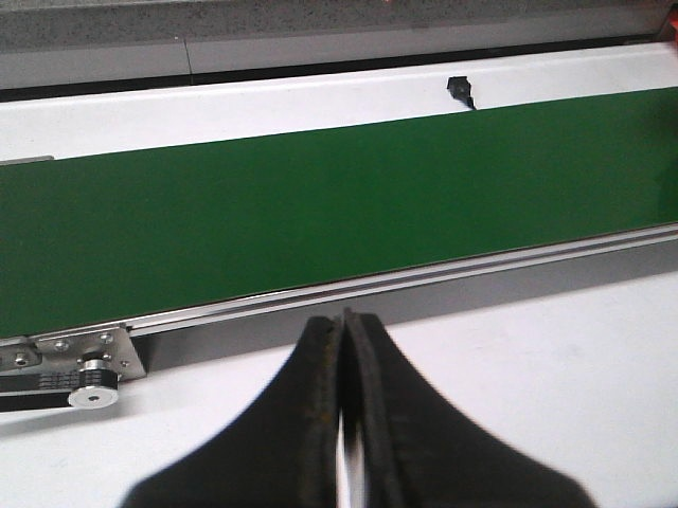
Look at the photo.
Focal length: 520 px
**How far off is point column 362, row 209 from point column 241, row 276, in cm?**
10.0 cm

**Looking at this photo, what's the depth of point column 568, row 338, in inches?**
15.4 in

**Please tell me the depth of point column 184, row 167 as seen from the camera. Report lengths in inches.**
15.5 in

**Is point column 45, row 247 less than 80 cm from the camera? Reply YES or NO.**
YES

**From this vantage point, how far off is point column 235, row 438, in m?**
0.070 m

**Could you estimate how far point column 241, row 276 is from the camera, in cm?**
33.2 cm

